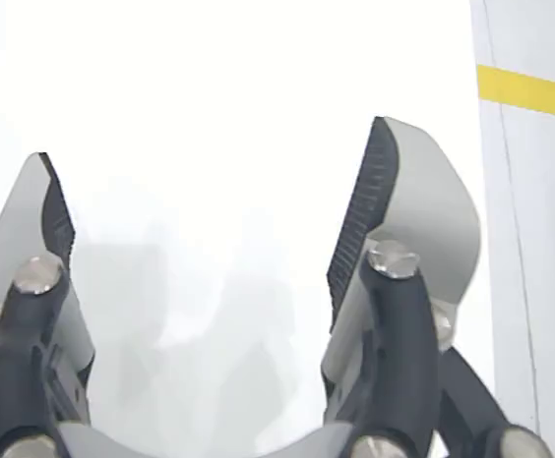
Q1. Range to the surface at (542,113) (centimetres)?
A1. 110.3

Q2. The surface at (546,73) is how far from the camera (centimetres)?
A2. 116.0

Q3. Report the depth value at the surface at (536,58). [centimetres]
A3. 116.7

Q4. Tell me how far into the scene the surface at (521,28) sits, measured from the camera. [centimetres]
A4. 118.7

